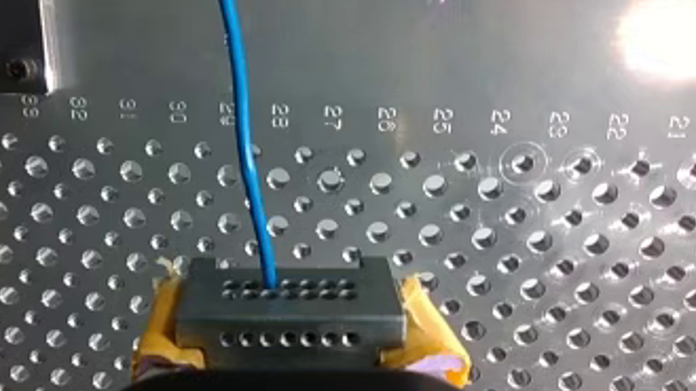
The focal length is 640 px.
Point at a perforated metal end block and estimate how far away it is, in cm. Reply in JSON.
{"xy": [320, 324], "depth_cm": 11.3}
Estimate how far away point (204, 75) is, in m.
0.240
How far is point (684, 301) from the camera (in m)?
0.243
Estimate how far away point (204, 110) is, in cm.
24.4
